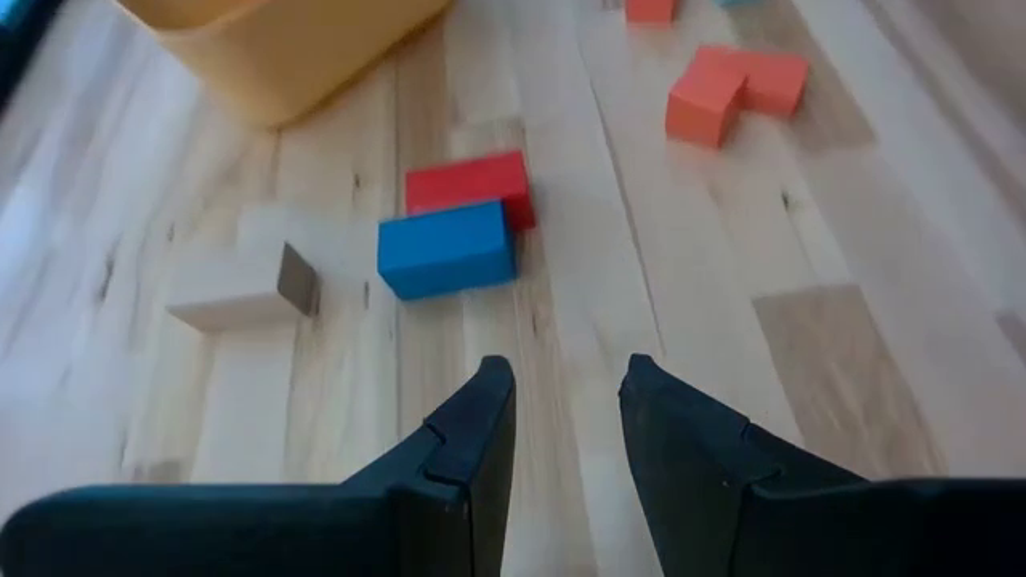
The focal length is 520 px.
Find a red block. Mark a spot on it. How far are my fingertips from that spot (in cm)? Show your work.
Where the fingertips would meet: pixel (565, 384), depth: about 11.0 cm
Red block: pixel (467, 181), depth: about 25.3 cm
Forward = object depth - fingertip depth = 25.3 - 11.0 = 14.3 cm
Right of the fingertips: about -3.5 cm
Down from the fingertips: about -7.4 cm
Distance = sqrt(forward^2 + right^2 + down^2) = sqrt(14.3^2 + (-3.5)^2 + (-7.4)^2) = 16.5 cm
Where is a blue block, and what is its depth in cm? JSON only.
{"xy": [446, 249], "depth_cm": 23.5}
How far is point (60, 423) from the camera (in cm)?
25.8
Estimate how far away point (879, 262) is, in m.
0.229
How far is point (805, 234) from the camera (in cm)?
24.1
